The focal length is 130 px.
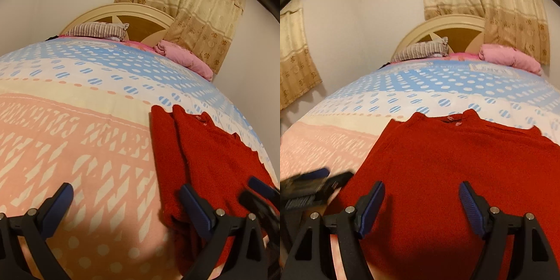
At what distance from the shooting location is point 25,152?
0.320 ft

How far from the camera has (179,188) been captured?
0.12 m

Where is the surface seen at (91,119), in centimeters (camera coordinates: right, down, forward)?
(-6.2, -2.8, 16.1)

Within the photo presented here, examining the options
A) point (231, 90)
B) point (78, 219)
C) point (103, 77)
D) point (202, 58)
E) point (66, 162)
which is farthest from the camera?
point (231, 90)

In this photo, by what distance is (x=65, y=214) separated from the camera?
0.08 metres

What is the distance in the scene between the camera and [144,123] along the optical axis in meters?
0.20

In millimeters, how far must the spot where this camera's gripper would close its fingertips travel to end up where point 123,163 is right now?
18

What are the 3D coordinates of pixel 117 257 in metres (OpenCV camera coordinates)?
(-0.015, 0.091, 0.070)

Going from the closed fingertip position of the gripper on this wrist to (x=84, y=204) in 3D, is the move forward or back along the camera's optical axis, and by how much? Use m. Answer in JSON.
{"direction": "back", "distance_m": 0.036}

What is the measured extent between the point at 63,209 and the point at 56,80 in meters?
0.23

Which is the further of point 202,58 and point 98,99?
point 202,58

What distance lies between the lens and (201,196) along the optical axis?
0.339 feet

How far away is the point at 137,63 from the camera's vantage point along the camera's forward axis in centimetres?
46.0

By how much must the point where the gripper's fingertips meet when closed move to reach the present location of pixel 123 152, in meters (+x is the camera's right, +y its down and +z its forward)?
(-0.004, -0.028, 0.016)

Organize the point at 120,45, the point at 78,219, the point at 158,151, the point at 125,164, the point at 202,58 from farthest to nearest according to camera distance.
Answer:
the point at 202,58
the point at 120,45
the point at 158,151
the point at 125,164
the point at 78,219

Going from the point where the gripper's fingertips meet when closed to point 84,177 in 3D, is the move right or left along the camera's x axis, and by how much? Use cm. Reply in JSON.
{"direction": "left", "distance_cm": 3.5}

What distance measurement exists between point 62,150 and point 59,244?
0.299 feet

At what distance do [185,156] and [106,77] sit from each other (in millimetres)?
229

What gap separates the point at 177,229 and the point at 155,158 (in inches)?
3.33

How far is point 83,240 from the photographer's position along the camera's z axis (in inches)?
2.82

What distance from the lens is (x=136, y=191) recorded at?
0.12 meters

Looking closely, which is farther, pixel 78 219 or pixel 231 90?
pixel 231 90

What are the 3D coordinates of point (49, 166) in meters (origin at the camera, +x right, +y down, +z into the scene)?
(-0.085, 0.025, 0.101)

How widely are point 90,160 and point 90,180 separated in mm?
21

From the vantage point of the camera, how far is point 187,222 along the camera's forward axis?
8.9 cm

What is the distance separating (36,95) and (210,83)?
1259 mm

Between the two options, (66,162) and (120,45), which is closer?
(66,162)
